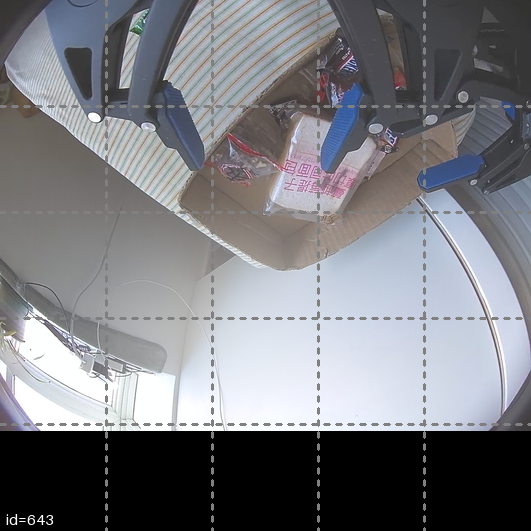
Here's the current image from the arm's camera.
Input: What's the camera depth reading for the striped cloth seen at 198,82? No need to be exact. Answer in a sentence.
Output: The z-distance from the camera to the striped cloth seen at 198,82 is 16 centimeters.
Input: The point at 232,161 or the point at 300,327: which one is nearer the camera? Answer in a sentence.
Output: In this photo, of the point at 232,161 and the point at 300,327, the one closer to the camera is the point at 232,161.
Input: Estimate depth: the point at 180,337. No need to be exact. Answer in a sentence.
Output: The camera is separated from the point at 180,337 by 46 centimeters.
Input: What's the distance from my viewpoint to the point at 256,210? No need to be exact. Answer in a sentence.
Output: Seen from the camera, the point at 256,210 lies at a depth of 26 centimeters.
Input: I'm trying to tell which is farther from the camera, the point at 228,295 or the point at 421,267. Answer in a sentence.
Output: Of the pair the point at 228,295 and the point at 421,267, the one farther out is the point at 228,295.
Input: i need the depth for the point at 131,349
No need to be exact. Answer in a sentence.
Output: From the viewpoint of this photo, the point at 131,349 is 34 centimeters away.
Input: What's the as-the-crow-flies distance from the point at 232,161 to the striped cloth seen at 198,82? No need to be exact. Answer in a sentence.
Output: The distance from the point at 232,161 to the striped cloth seen at 198,82 is 9 centimeters.
